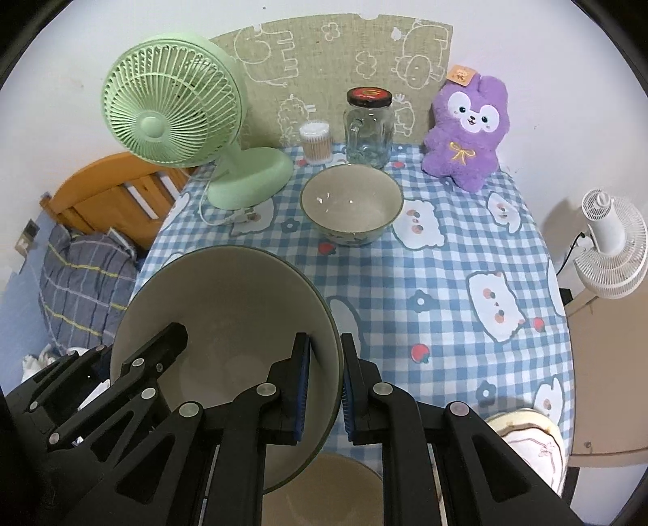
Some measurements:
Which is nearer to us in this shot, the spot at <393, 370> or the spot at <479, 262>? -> The spot at <393, 370>.
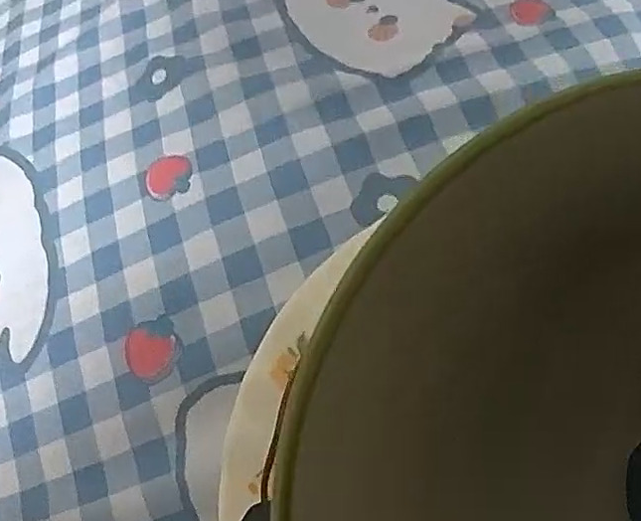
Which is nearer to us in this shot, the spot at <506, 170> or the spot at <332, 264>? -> The spot at <506, 170>.
